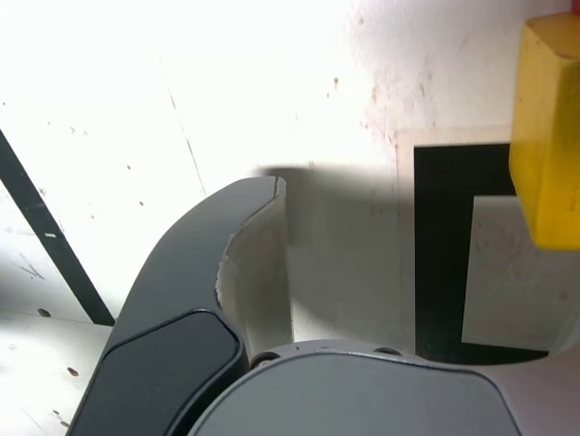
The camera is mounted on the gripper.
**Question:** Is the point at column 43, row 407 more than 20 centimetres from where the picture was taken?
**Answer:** yep

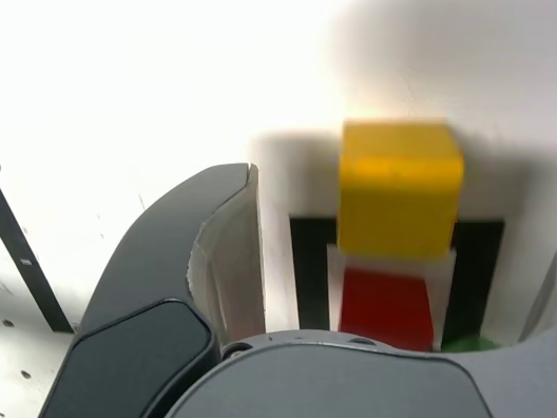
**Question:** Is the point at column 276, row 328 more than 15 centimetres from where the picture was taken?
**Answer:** yep

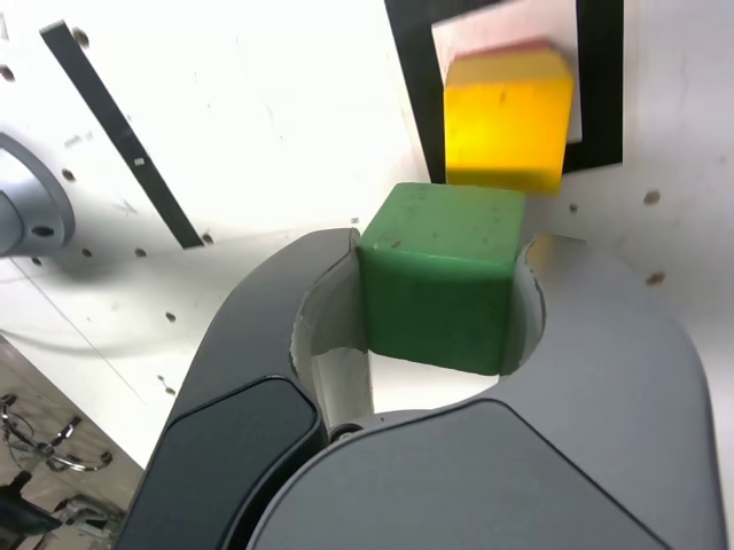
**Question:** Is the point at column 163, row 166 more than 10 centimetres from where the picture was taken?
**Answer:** yep

